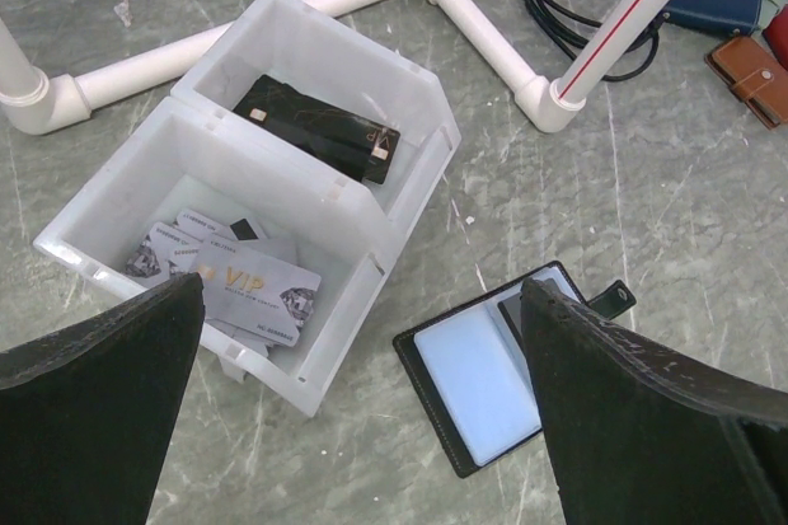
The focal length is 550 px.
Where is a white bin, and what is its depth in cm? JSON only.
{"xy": [198, 159], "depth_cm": 37.8}
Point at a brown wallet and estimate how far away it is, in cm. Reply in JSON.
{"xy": [763, 85], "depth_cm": 56.2}
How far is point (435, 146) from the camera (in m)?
0.42
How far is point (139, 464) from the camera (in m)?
0.11
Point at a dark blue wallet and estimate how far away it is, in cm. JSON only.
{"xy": [714, 4], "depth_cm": 58.2}
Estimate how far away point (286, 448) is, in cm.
35.2
